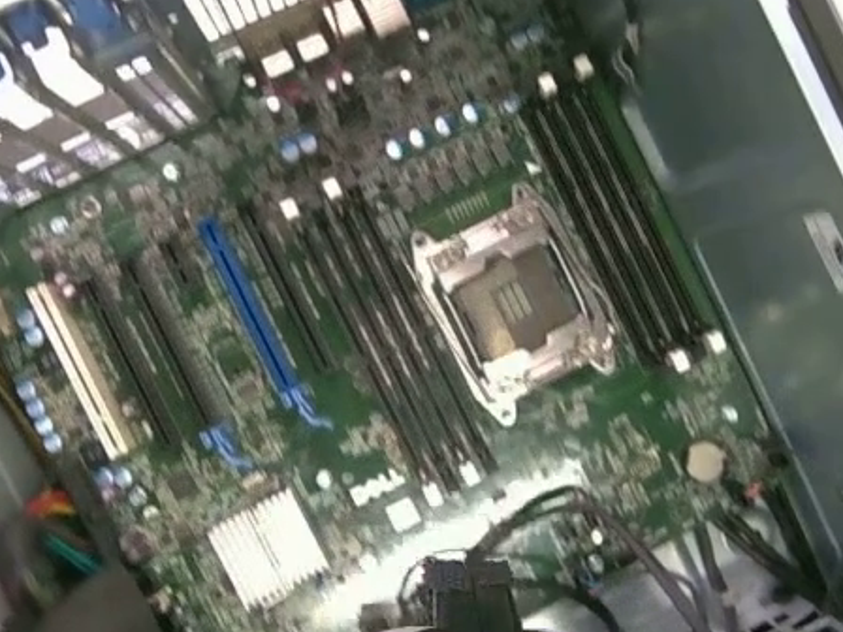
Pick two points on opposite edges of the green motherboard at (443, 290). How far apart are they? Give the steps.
Actual size ≈ 31.2 cm
Opposite edges: (71, 460), (655, 194)
Size in pixels = √((655 - 71)² + (460 - 194)²) = 642 px
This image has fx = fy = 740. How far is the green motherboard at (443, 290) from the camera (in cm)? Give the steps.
Distance from the camera = focal length × actual size / size in pixels = 740 × 31.2 / 642 = 36.0 cm
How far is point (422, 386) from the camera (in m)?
0.362
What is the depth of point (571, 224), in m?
0.369
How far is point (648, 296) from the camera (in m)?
0.370
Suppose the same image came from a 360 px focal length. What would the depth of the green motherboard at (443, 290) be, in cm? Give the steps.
Distance from the camera = focal length × actual size / size in pixels = 360 × 31.2 / 642 = 17.5 cm
